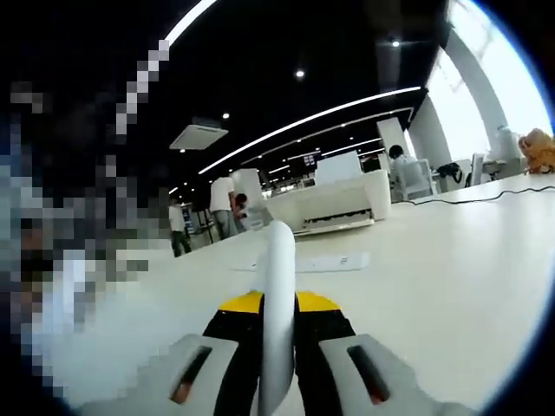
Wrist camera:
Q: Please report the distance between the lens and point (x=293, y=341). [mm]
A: 76 millimetres
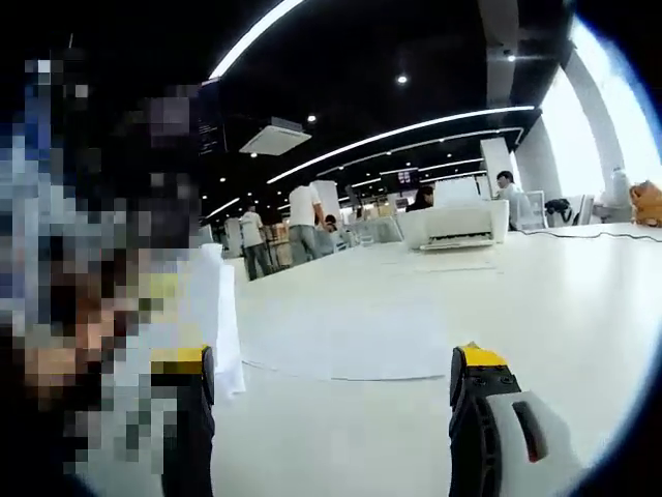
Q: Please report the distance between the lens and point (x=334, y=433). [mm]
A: 109 millimetres
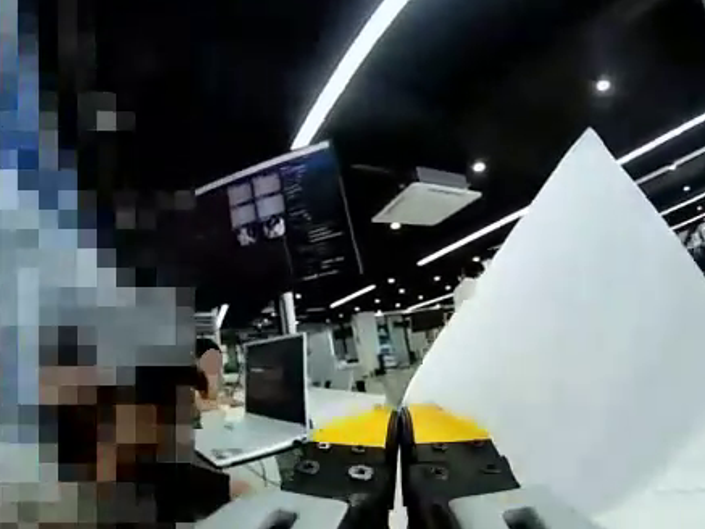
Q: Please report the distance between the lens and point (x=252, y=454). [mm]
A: 603 millimetres
